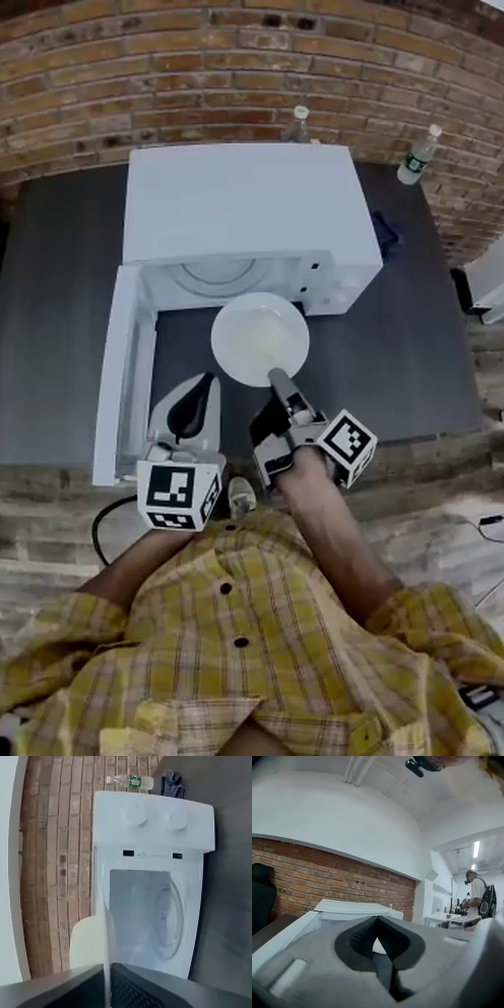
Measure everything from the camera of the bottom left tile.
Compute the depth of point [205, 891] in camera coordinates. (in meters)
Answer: It's roughly 0.339 m from the lens.
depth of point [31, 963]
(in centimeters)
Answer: Depth: 76.0 cm.
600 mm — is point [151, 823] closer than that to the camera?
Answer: Yes
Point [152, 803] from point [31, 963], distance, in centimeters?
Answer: 101.9 cm or so.
